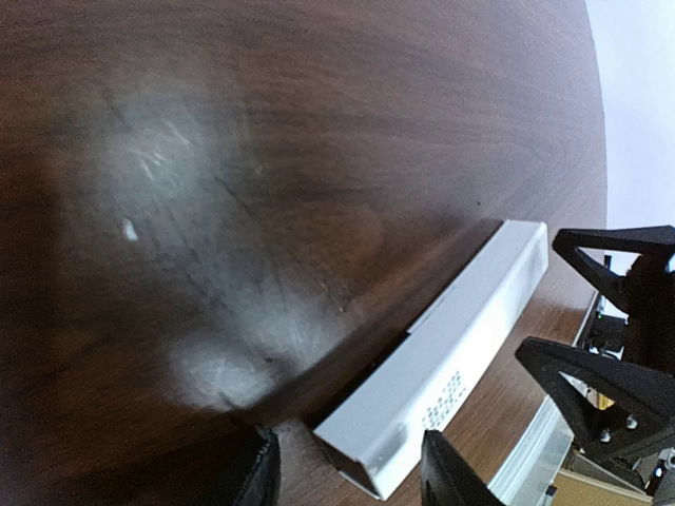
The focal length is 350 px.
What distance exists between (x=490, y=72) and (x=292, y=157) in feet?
0.450

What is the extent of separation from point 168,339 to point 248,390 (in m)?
0.027

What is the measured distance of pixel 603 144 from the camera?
1.620ft

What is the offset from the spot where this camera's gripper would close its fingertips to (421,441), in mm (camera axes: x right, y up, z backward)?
(24, -6, -13)

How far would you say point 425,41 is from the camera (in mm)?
120

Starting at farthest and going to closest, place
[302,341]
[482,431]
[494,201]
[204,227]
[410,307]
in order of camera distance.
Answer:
[482,431] → [494,201] → [410,307] → [302,341] → [204,227]

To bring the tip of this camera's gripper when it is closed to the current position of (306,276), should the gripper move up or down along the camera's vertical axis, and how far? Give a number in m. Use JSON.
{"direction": "up", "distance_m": 0.049}

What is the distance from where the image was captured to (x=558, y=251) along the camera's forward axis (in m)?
0.184

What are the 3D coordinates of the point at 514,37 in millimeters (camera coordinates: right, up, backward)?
(110, 148, -182)

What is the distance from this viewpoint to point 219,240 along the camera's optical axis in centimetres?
7.9

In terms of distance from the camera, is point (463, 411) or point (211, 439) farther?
point (463, 411)

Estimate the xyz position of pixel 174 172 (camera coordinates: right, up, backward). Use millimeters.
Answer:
(-37, 20, -69)

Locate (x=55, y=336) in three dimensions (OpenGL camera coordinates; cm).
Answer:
(-5.9, -1.5, -5.4)

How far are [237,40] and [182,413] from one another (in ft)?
0.304

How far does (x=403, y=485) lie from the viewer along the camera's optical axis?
6.07 inches

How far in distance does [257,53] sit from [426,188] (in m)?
0.079

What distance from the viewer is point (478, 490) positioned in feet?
0.197

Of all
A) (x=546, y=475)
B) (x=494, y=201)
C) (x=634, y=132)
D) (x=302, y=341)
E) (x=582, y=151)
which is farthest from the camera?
(x=546, y=475)

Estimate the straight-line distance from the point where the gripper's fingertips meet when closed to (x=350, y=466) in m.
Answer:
0.009

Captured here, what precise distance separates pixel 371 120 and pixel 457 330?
3.05 inches

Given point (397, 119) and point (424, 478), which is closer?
point (424, 478)

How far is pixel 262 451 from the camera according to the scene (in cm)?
7.8

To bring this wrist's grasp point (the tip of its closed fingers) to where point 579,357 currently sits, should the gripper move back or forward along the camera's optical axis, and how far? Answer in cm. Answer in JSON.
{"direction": "forward", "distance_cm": 2.9}

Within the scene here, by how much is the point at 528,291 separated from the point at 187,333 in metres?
0.153

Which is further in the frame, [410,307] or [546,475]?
[546,475]

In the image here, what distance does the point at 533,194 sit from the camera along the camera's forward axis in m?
0.216

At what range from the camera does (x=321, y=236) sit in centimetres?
9.9
